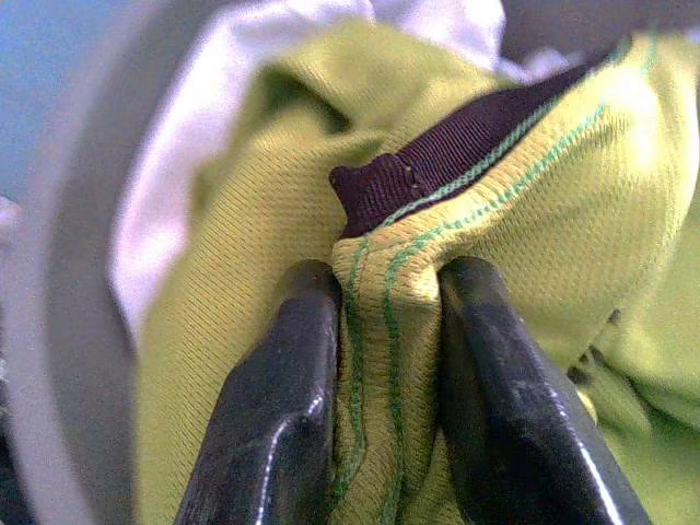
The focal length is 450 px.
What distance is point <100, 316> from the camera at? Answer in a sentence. Seen from the camera, point <100, 316> lies at a depth of 0.148 m.
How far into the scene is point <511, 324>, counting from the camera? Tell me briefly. The distance between the lens and point <511, 324> is 0.067 m.
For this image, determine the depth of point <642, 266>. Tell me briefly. The camera sees point <642, 266> at a depth of 0.092 m.
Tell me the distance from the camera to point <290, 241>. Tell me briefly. The camera depth at point <290, 241> is 0.107 m.
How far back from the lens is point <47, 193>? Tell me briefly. The camera sees point <47, 193> at a depth of 0.146 m.
